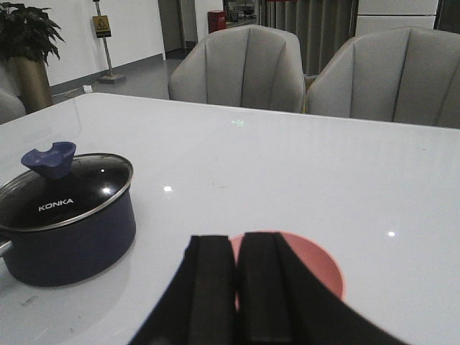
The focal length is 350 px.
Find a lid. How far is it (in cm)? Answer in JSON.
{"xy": [66, 190], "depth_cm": 42.1}
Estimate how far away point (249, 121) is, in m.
0.874
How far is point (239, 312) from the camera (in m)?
0.086
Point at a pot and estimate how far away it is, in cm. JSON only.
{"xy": [67, 224], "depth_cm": 38.1}
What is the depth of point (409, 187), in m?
0.576
